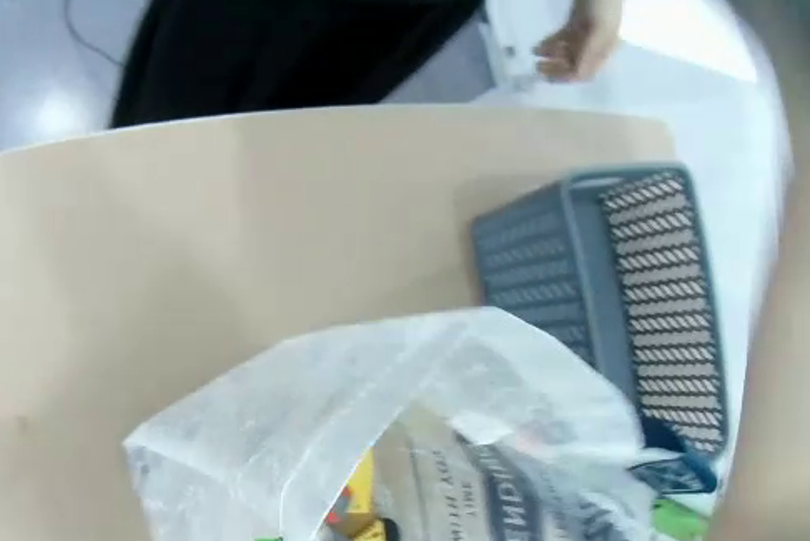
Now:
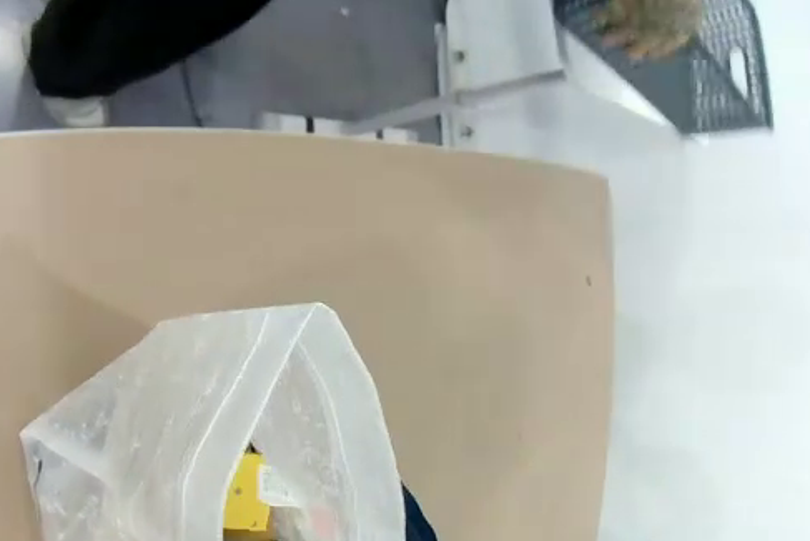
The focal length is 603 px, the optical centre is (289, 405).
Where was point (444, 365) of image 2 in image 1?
hidden
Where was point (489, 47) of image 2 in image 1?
[535, 36]
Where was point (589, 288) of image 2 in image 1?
hidden
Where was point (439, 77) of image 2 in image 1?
[494, 72]
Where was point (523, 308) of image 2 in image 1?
hidden
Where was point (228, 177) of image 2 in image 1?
[308, 154]
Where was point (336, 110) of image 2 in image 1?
hidden
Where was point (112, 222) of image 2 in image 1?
[208, 204]
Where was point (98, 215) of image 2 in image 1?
[195, 199]
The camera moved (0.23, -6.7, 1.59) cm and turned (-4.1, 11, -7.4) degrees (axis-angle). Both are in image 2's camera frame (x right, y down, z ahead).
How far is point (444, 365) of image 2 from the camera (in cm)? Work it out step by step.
In image 1: hidden, so can't triangulate
Estimated depth ≈ 58.4 cm
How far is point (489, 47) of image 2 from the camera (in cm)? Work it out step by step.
In image 1: (535, 36)
Lens distortion: too large to triangulate
Estimated depth ≈ 145.1 cm
